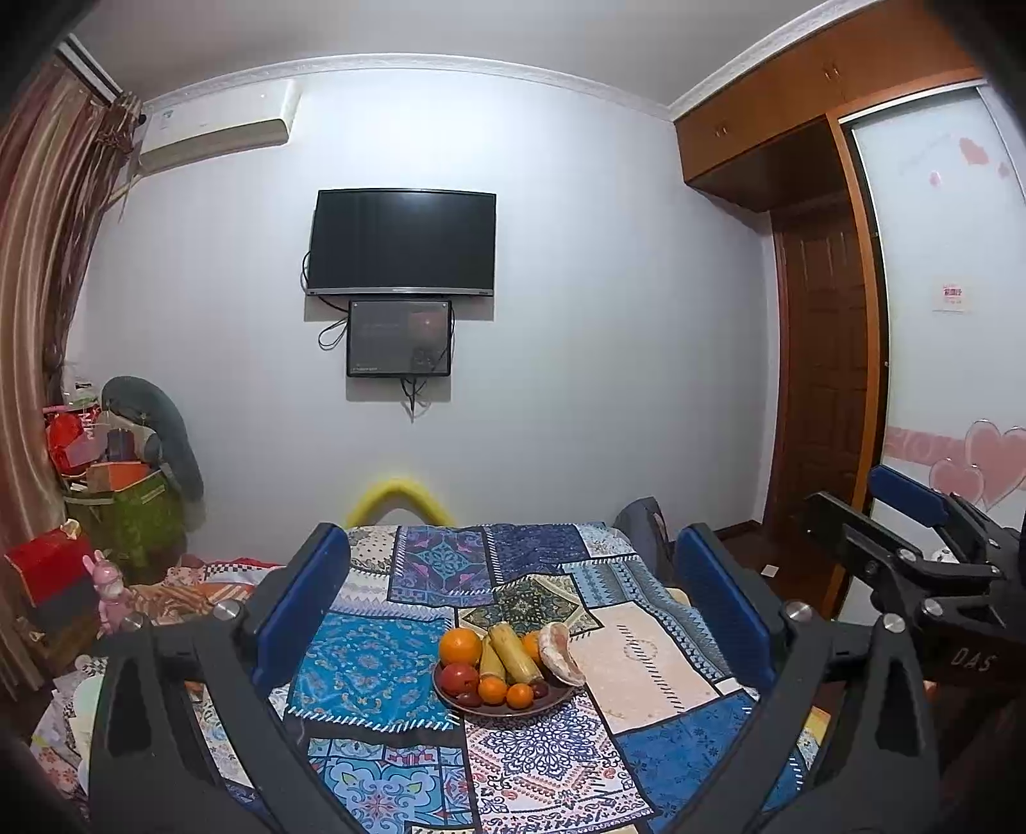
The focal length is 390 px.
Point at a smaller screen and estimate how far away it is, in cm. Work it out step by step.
Pixel: (399, 339)
Edge pixels: (399, 299), (400, 379)
Size in pixels = sqrt((400 - 399)^2 + (379 - 299)^2) = 80 px
Actual size ≈ 29.7 cm
Distance from the camera = focal length * actual size / size in pixels = 390 * 29.7 / 80 = 144.8 cm
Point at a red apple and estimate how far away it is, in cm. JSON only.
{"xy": [459, 679], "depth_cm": 40.2}
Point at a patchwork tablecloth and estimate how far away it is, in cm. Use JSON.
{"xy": [379, 668], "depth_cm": 44.4}
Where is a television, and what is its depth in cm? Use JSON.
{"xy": [401, 241], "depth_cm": 135.0}
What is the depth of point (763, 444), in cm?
206.4
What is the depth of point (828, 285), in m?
1.518
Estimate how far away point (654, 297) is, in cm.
174.1
